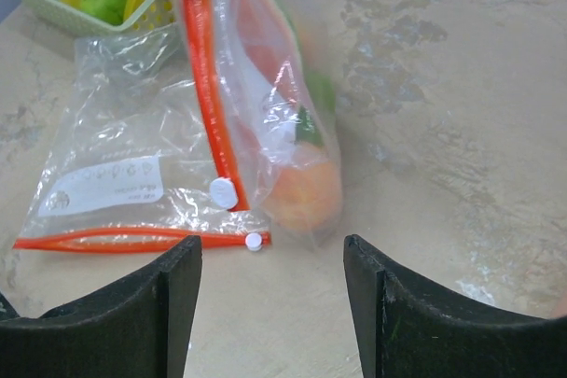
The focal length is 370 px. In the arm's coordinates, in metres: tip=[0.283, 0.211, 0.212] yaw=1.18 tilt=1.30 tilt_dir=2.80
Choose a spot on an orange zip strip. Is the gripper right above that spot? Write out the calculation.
Orange zip strip: at (66, 242)
Going straight down, the gripper lands at: (318, 306)
Error right in the image ≈ -0.257 m
Error up in the image ≈ 0.068 m
Image right, in the arm's axes = (cos(yaw), sin(yaw)) = (cos(1.18), sin(1.18)) = (0.381, 0.925)
Image up, in the arm's axes = (-sin(yaw), cos(yaw)) = (-0.925, 0.381)
Move = error right * image right + error up * image up = -0.257 * (0.381, 0.925) + 0.068 * (-0.925, 0.381) = (-0.161, -0.212) m
Goal = tip + move = (0.283, 0.211) + (-0.161, -0.212) = (0.122, -0.001) m
Length of the move = sqrt((-0.161)^2 + (-0.212)^2) = 0.266 m
Lined up (within 0.02 m)? 0.266 >= 0.02, so no
